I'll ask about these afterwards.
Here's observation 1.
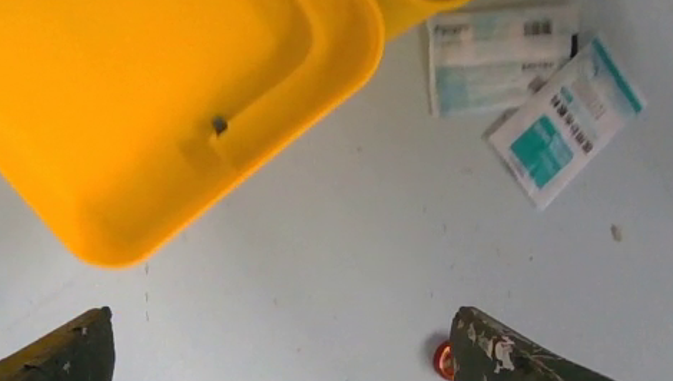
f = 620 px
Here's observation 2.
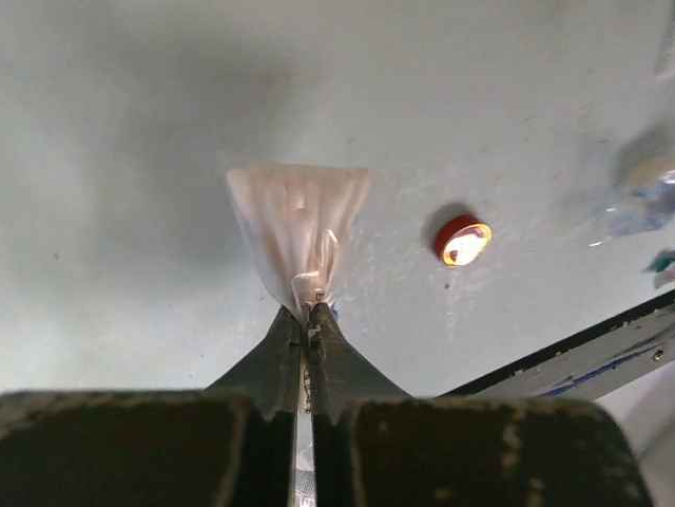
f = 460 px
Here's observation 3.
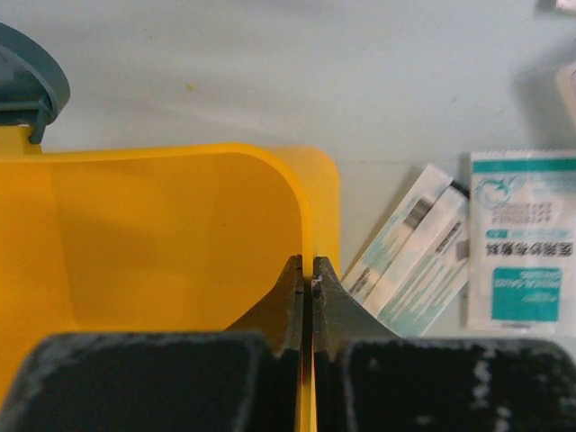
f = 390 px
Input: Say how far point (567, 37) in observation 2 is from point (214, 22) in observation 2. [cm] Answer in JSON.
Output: {"answer_cm": 12.9}
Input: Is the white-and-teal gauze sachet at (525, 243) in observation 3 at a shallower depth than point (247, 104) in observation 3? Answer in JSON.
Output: {"answer": true}
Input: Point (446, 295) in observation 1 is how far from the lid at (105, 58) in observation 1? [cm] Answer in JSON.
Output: {"answer_cm": 24.1}
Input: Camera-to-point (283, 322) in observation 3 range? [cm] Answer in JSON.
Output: {"answer_cm": 8.4}
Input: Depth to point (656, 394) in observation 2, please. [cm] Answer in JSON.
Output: {"answer_cm": 54.4}
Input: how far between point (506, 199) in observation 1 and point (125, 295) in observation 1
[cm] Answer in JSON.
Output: {"answer_cm": 23.8}
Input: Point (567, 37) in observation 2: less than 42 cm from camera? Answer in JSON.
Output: {"answer": true}
